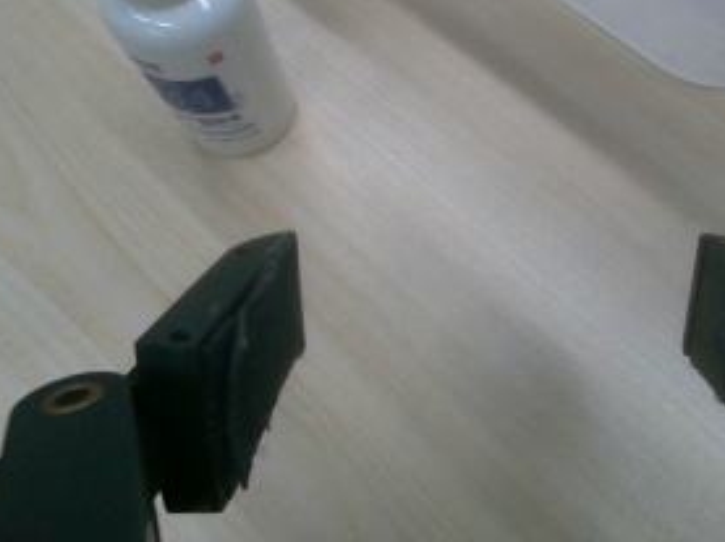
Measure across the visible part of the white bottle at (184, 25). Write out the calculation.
Real size ≈ 2.7 cm
Edges: (124, 48), (252, 1)
Apparent size = √((252 - 124)² + (48 - 1)²) = 136 px
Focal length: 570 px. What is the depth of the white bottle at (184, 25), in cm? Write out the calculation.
Depth = focal length × real size / apparent size = 570 × 2.7 / 136 = 11.3 cm
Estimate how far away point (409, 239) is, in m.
0.15
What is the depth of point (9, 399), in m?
0.14
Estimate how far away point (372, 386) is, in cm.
13.9
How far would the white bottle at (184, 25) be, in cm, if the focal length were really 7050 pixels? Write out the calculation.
Depth = focal length × real size / apparent size = 7050 × 2.7 / 136 = 140.0 cm
